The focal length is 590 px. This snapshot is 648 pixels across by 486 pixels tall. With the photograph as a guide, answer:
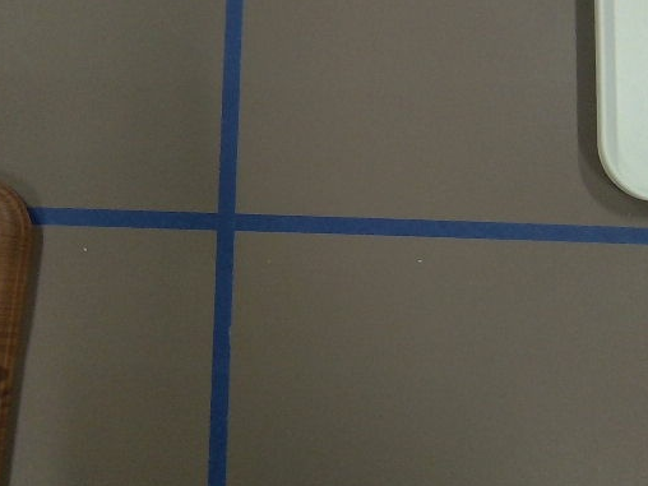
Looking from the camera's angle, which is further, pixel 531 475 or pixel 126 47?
pixel 126 47

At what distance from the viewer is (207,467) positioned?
1.091 ft

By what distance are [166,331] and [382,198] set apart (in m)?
0.145

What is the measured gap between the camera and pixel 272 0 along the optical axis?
359 mm

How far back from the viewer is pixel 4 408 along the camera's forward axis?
0.334 m

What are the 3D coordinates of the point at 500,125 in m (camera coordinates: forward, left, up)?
(0.351, -0.106, 0.070)

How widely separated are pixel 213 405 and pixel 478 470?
15.4 centimetres

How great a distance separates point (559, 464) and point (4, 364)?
31.5 centimetres

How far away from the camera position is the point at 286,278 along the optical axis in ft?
1.124

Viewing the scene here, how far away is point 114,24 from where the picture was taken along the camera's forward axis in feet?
1.174

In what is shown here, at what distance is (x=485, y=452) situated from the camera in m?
0.333

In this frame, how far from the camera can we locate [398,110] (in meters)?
0.352

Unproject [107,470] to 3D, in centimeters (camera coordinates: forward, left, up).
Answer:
(33.3, 11.9, -12.5)

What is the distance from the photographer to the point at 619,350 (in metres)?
0.338

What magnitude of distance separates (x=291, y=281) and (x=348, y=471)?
112mm

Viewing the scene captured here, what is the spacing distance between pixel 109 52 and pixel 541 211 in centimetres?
27.1

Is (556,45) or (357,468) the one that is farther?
(556,45)

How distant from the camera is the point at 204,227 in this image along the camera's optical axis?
1.135 feet

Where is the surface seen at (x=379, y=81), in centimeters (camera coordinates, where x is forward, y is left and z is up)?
(35.4, -3.3, 9.7)

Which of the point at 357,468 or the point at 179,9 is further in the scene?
the point at 179,9

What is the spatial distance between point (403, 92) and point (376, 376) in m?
0.168
